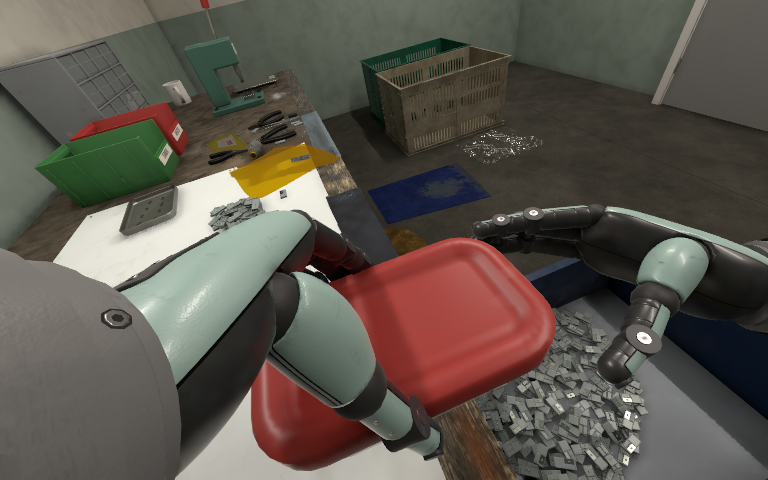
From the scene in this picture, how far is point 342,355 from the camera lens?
0.297ft

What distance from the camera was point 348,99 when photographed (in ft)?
9.973

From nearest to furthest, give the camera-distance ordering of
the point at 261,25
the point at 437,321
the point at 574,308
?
1. the point at 437,321
2. the point at 574,308
3. the point at 261,25

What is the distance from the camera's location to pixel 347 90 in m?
2.983

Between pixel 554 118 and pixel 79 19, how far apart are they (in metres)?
2.818

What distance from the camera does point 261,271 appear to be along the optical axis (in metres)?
0.081

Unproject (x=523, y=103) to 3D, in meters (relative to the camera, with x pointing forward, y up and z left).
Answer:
(2.510, 1.175, -1.201)

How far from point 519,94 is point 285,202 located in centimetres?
280.2

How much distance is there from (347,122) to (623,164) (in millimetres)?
2253

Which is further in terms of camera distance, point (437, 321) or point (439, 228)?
point (439, 228)

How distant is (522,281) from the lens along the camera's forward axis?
0.175 meters

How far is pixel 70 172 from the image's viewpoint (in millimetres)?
705

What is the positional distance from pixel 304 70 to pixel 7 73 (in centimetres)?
228.3

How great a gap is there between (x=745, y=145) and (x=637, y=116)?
0.586 metres

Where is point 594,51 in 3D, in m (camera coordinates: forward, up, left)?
(2.501, 1.617, -1.806)

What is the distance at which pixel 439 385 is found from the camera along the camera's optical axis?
14.0 centimetres

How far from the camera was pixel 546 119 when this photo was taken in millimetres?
2234

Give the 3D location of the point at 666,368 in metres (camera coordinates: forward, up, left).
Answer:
(0.531, -0.234, -0.514)

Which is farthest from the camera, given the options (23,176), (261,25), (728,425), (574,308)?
(261,25)

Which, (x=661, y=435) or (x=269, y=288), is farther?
(x=661, y=435)

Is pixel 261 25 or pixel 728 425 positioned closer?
pixel 728 425

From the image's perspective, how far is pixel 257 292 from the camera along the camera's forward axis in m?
0.075

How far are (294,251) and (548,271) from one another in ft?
1.832
